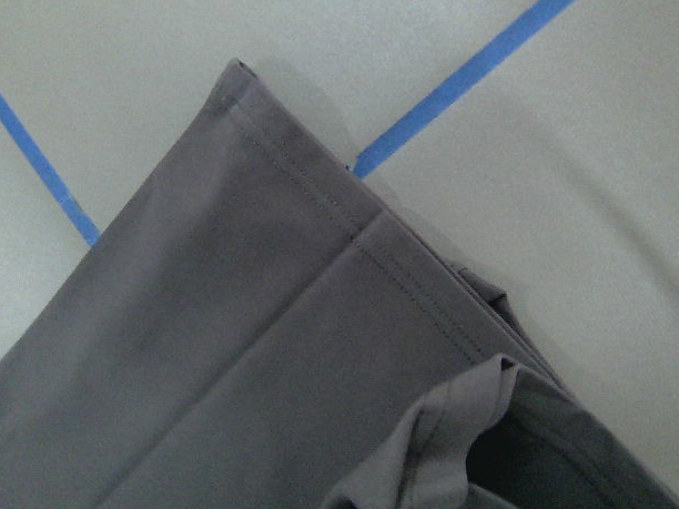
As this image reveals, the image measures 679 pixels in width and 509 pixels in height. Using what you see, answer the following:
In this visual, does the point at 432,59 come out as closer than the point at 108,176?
Yes

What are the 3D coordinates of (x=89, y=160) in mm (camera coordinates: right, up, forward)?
(-133, 50, 271)

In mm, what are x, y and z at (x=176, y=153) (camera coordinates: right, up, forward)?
(-81, 50, 254)

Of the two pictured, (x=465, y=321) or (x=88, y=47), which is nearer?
(x=465, y=321)

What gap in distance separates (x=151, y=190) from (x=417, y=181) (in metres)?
0.134

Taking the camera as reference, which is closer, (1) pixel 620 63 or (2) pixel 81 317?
(1) pixel 620 63

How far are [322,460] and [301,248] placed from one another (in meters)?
0.102

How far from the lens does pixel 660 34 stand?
7.99 inches

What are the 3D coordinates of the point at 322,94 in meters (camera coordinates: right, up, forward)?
(-0.008, 0.073, 0.235)

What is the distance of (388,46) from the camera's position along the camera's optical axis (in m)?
0.229

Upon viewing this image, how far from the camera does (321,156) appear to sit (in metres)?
0.233

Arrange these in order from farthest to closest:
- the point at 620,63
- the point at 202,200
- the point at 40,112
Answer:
1. the point at 40,112
2. the point at 202,200
3. the point at 620,63

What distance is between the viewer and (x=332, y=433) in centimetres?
24.3

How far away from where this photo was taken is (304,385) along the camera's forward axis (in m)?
0.247

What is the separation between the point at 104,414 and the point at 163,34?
0.201 metres

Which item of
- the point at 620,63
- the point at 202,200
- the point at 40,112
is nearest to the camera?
the point at 620,63

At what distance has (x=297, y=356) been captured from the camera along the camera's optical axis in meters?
0.248

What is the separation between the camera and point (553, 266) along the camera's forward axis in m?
0.217

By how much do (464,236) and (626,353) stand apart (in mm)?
80

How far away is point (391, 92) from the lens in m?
0.228

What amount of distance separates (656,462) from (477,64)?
18.1 centimetres

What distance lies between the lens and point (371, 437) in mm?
236

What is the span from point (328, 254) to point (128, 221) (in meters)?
0.107
